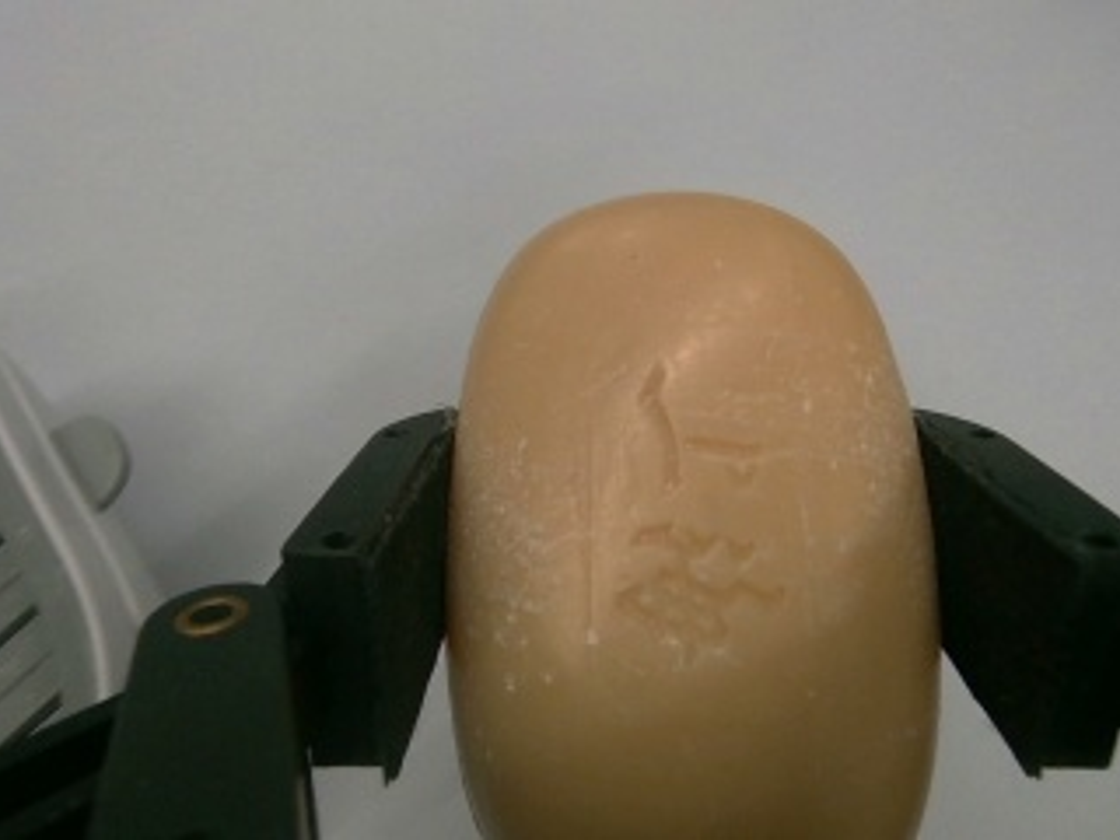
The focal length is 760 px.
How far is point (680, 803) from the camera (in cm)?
6.8
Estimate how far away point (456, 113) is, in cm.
23.2
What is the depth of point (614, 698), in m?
0.069
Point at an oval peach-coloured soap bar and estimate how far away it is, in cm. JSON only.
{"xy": [694, 628], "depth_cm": 7.0}
